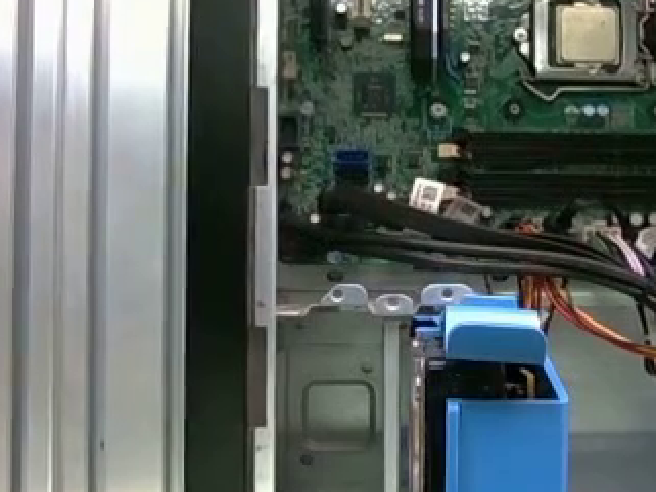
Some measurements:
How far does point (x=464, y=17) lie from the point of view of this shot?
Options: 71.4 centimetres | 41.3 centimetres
41.3 centimetres
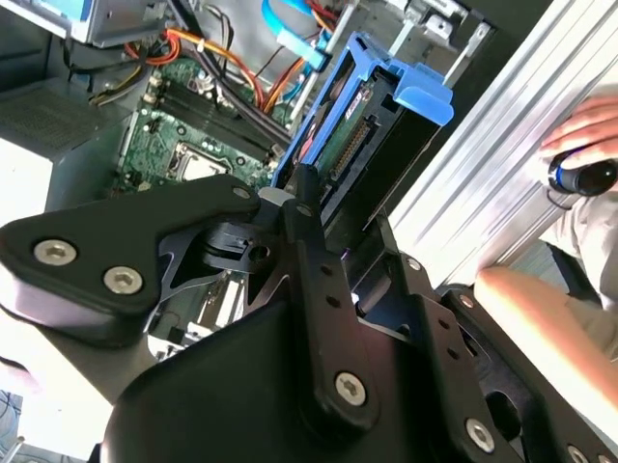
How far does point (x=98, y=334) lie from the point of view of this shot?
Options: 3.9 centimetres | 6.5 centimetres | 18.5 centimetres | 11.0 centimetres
6.5 centimetres
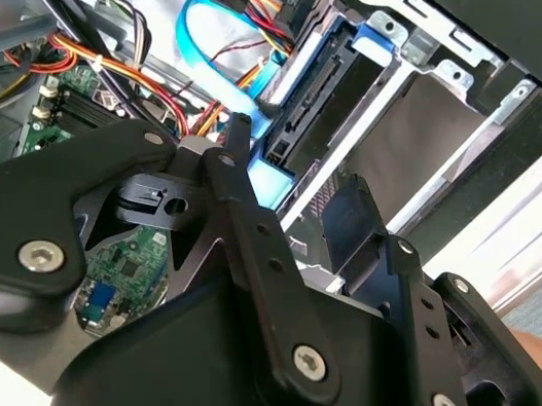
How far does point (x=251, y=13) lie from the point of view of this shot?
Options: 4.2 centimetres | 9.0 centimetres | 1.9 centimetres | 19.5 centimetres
19.5 centimetres
